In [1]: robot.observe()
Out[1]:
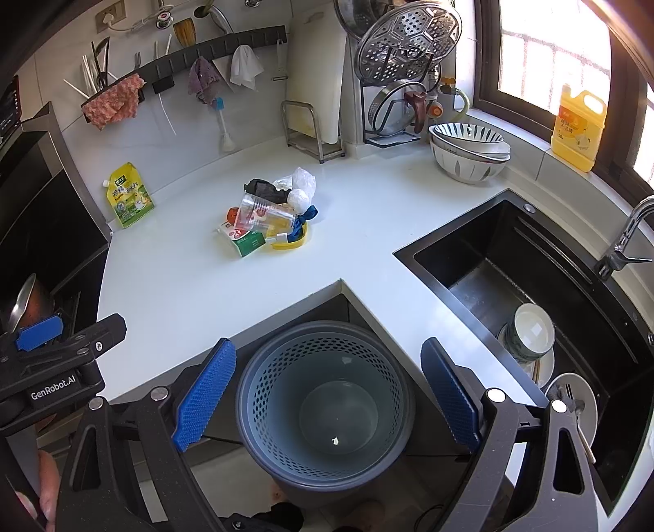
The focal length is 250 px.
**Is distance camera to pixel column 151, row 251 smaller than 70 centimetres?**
yes

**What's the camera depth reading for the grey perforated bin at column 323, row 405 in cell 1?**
roughly 55.2 centimetres

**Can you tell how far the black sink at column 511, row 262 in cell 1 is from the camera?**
roughly 54.2 centimetres

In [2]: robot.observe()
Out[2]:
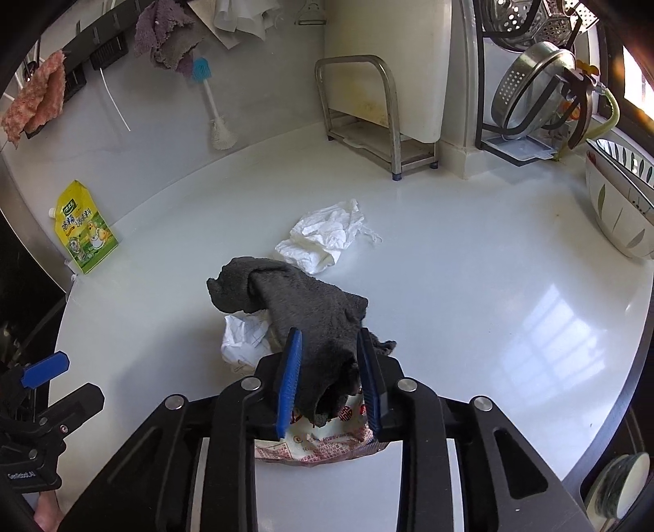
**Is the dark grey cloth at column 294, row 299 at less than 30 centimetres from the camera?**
yes

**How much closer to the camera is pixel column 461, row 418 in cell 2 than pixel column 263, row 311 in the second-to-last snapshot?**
28.7 centimetres

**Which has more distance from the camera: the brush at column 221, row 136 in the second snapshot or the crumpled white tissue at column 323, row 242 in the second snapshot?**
the brush

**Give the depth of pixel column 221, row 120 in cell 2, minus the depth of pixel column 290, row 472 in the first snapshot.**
6.5 centimetres

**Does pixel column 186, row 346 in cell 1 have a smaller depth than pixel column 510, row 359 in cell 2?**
no

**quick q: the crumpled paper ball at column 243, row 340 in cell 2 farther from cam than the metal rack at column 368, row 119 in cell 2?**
no

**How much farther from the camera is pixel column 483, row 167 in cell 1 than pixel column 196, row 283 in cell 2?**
18.2 centimetres

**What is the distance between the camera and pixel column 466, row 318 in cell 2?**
roughly 17.7 centimetres

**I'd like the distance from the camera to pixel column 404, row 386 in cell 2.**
roughly 7.4 centimetres

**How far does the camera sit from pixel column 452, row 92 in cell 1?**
roughly 49.9 centimetres

